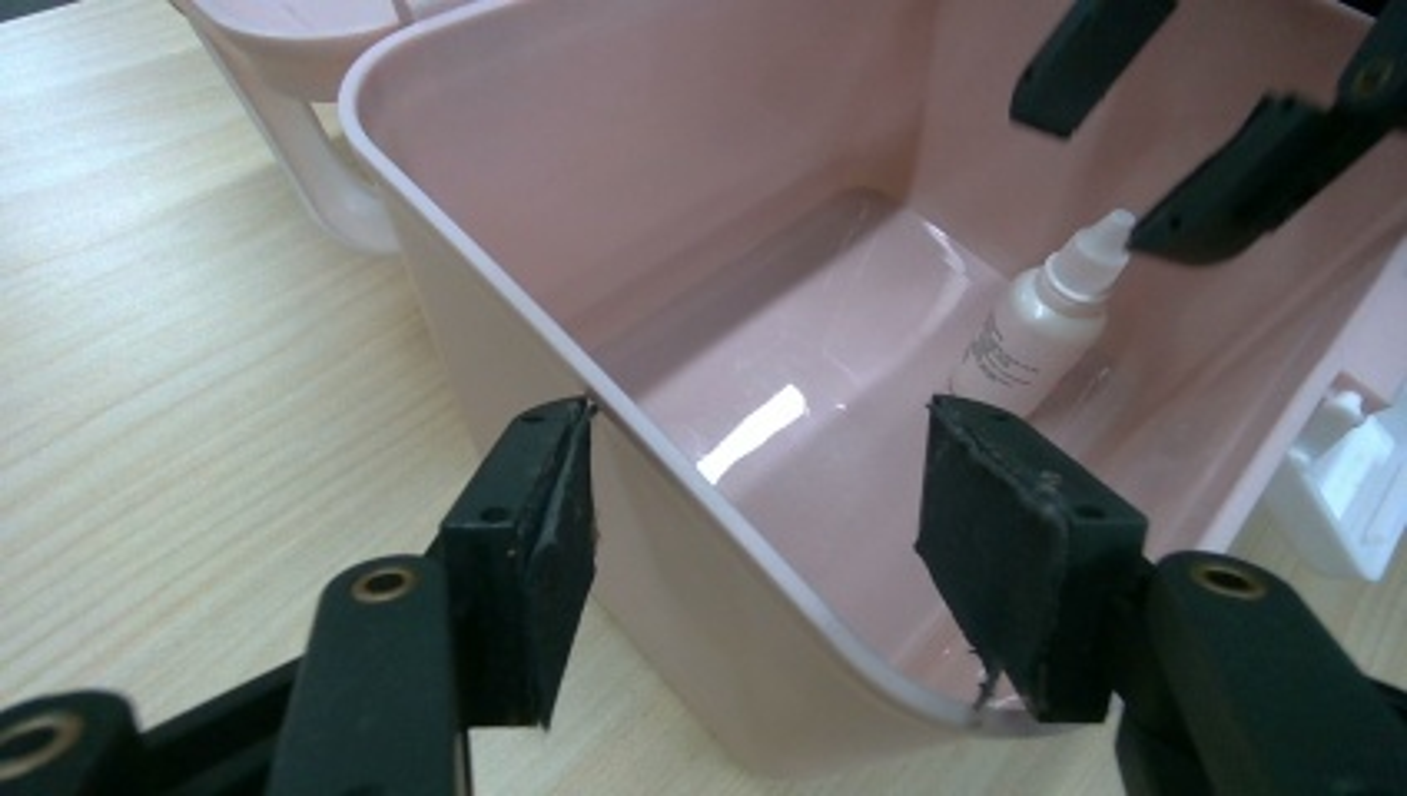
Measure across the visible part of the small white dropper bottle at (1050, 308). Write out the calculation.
Actual span ~ 2.9 cm
Edges: (1014, 285), (1097, 340)
Span in pixels = sqrt((1097 - 1014)**2 + (340 - 285)**2) = 100 px
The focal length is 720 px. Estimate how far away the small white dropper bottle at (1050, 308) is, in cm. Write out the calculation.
Depth = focal length * actual span / span in pixels = 720 * 2.9 / 100 = 20.9 cm
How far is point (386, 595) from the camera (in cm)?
6.3
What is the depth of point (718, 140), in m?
0.226
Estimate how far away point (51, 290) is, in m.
0.248
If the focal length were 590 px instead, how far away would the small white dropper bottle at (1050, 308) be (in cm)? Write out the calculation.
Depth = focal length * actual span / span in pixels = 590 * 2.9 / 100 = 17.1 cm
